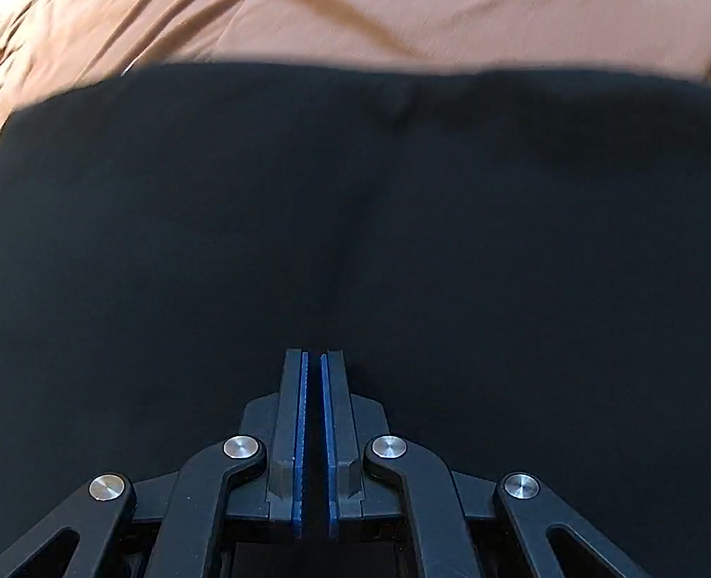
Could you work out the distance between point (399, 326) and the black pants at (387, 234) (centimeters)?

I'd say 3.1 centimeters.

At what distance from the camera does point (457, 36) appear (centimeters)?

18.7 centimeters from the camera.

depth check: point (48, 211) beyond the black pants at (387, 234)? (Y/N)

Y

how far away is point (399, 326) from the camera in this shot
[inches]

5.3 inches, roughly.

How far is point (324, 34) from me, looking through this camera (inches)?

Somewhere near 8.2 inches.

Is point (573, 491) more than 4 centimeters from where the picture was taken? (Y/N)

Y

